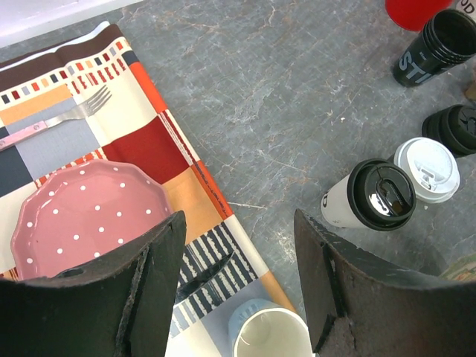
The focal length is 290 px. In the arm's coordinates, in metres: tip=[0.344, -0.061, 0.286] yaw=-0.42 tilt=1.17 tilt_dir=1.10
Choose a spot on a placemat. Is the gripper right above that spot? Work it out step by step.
Placemat: at (134, 130)
Spot straight below the gripper: (216, 247)
Gap right in the image ~ -0.126 m
Gap up in the image ~ 0.168 m
Image right, in the arm's axes = (cos(yaw), sin(yaw)) = (cos(-0.42), sin(-0.42)) = (0.913, -0.408)
Image up, in the arm's axes = (-sin(yaw), cos(yaw)) = (0.408, 0.913)
Move = gap right * image right + gap up * image up = -0.126 * (0.913, -0.408) + 0.168 * (0.408, 0.913) = (-0.046, 0.205) m
Target = tip + move = (0.344, -0.061) + (-0.046, 0.205) = (0.298, 0.144) m
Length of the move = sqrt((-0.046)**2 + 0.205**2) = 0.210 m
Lined up (within 0.02 m)? 0.210 >= 0.02, so no
